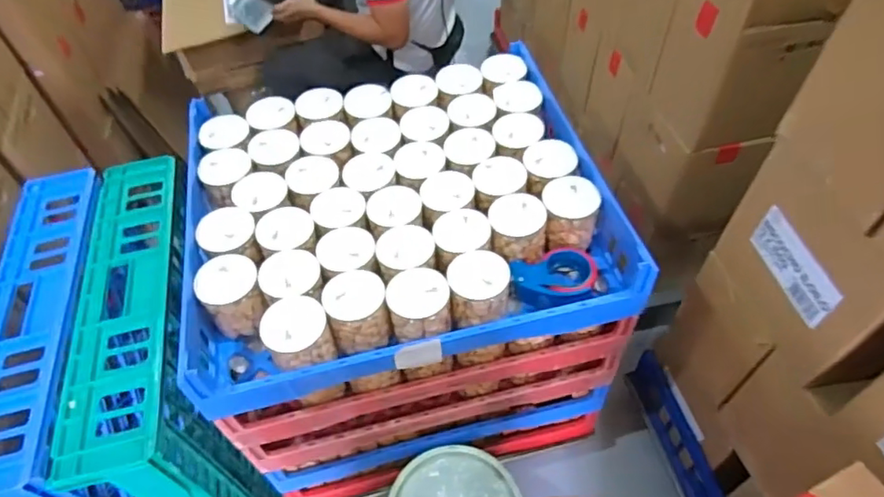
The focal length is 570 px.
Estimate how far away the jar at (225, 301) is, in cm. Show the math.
Edges: (229, 254), (229, 337)
Real size ≈ 14.0 cm
Apparent size = 337 − 254 = 83 px
Distance from the camera = focal length × real size / apparent size = 570 × 14.0 / 83 = 96.1 cm
